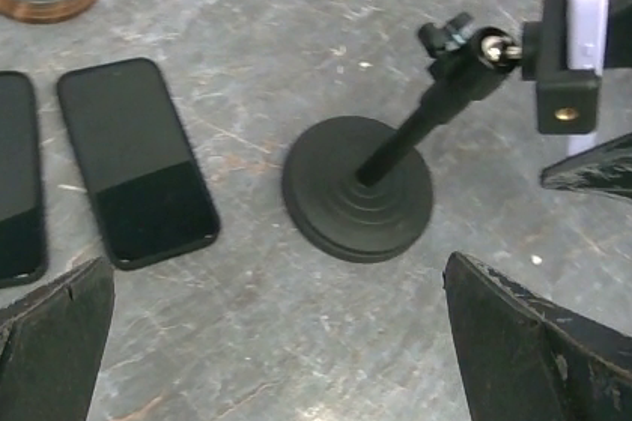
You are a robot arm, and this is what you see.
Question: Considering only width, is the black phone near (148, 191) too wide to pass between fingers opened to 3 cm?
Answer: Yes

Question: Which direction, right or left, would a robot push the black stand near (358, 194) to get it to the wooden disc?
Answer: Left

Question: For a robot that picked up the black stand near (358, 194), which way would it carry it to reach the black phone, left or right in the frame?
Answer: Left

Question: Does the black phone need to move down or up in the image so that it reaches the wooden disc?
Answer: Up

